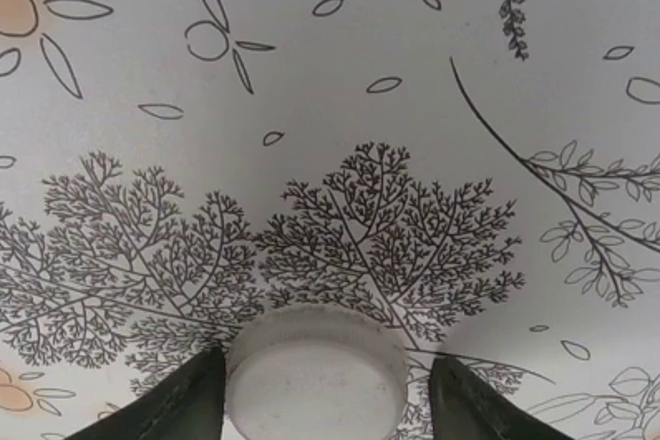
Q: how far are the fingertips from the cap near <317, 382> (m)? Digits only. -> 0.010
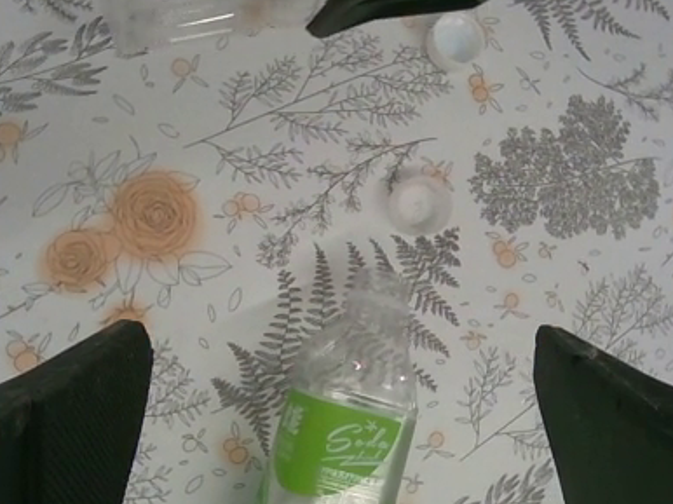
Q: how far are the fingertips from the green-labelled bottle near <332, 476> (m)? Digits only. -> 0.161
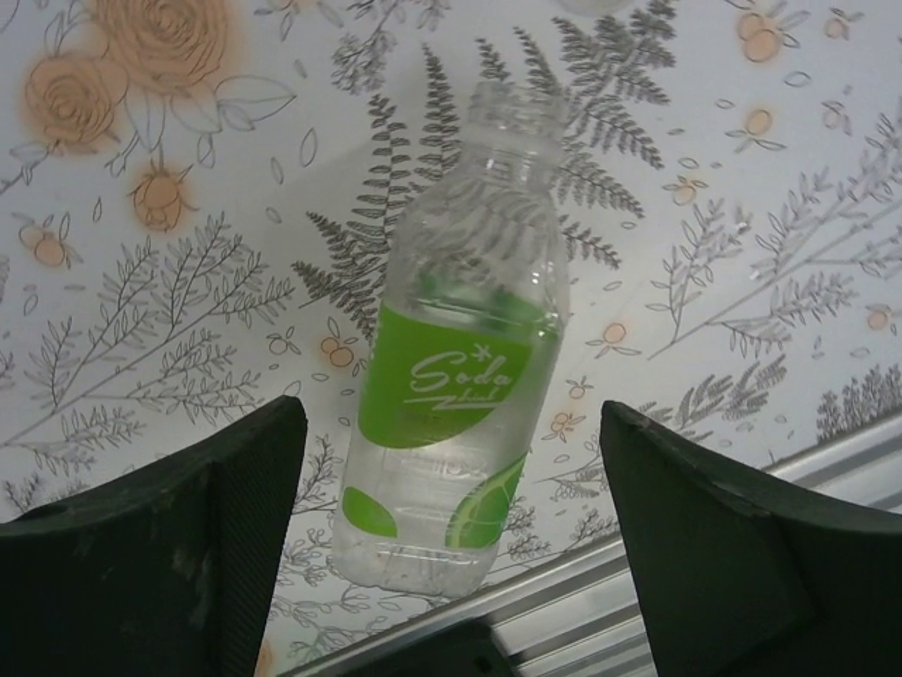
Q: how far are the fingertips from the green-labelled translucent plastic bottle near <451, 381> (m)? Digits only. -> 0.009
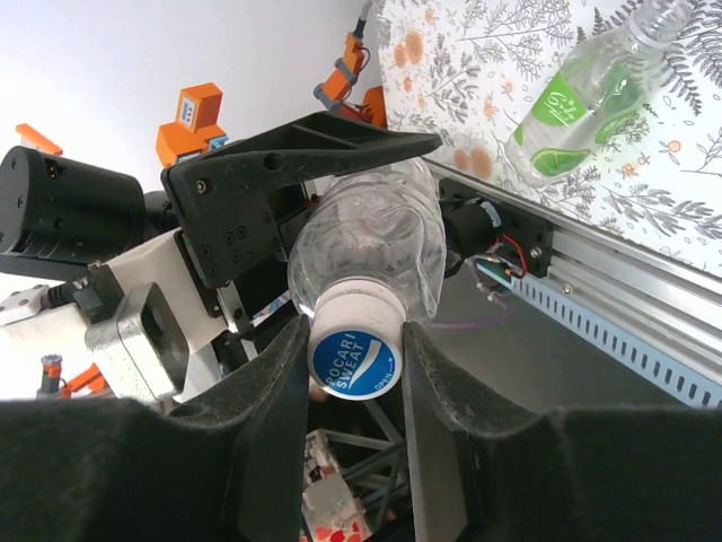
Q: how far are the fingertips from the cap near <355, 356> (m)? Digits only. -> 0.026
